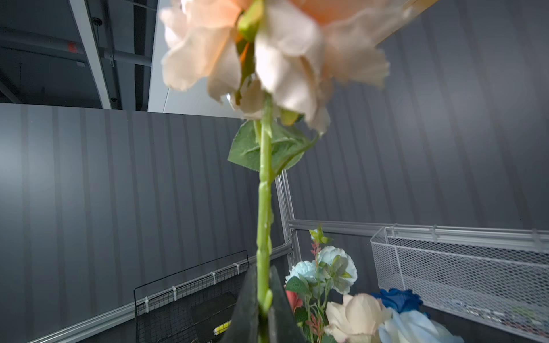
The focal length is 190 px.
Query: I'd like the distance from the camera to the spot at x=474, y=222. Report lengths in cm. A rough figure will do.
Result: I'd estimate 44 cm.
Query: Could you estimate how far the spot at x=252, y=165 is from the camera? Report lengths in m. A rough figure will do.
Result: Close to 0.13 m.
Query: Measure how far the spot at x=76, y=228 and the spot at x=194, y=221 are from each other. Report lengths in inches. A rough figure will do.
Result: Straight line: 12 in.
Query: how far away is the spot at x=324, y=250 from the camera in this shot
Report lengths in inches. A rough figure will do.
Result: Looks like 16 in.
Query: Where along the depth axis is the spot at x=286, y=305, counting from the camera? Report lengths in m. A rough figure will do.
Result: It's about 0.07 m away.
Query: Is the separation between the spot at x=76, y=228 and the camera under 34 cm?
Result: No
